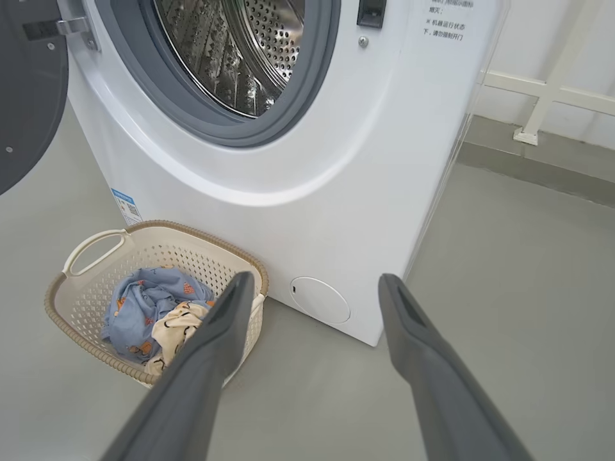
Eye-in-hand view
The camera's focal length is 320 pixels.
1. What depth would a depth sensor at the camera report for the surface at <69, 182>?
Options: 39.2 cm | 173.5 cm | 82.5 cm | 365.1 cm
82.5 cm
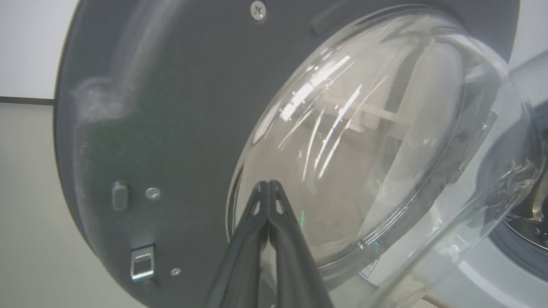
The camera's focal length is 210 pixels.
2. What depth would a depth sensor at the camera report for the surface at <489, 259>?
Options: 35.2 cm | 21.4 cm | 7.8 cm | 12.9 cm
35.2 cm
